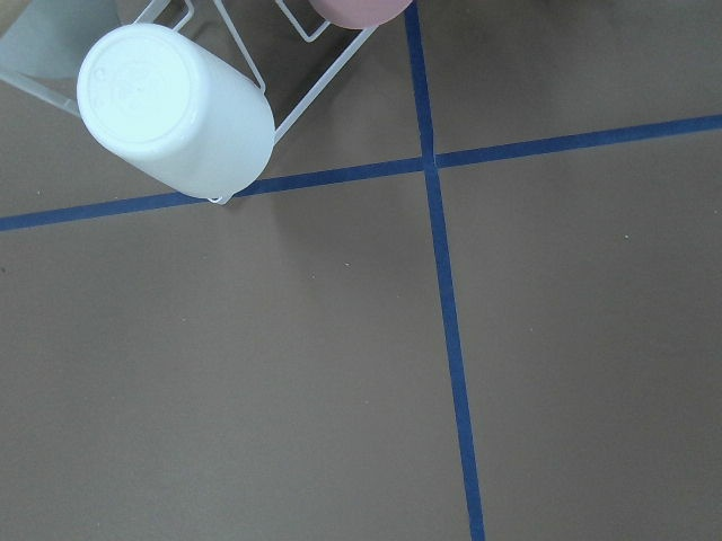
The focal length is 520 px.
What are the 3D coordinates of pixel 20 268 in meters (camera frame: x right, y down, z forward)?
(-0.261, -0.004, 0.400)

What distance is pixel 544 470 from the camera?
373mm

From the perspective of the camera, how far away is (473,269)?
14.67 inches

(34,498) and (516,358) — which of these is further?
(34,498)

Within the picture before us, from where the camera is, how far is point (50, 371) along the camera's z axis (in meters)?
0.401

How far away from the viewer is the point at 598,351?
0.367 m

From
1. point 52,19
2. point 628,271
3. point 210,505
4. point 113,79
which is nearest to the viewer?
point 113,79

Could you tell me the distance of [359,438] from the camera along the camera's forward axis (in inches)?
15.08

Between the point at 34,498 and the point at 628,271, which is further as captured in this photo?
the point at 34,498

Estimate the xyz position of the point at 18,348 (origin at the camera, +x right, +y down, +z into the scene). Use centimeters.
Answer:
(-26.4, 5.8, 40.3)

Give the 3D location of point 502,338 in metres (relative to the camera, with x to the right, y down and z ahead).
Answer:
(0.100, 0.046, 0.372)

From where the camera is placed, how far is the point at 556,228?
1.204 feet

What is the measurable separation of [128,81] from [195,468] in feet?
0.945

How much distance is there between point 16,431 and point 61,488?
0.186ft

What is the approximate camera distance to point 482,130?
1.211 ft

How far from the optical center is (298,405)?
0.386 metres

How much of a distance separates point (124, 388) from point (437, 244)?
25.8 cm

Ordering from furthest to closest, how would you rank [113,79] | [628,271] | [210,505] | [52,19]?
1. [210,505]
2. [628,271]
3. [52,19]
4. [113,79]

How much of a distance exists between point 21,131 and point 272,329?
0.244 metres

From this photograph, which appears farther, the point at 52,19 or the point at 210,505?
the point at 210,505

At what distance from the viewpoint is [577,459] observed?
371 mm

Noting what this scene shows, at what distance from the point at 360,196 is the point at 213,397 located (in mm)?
184

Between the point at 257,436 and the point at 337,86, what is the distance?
10.36 inches
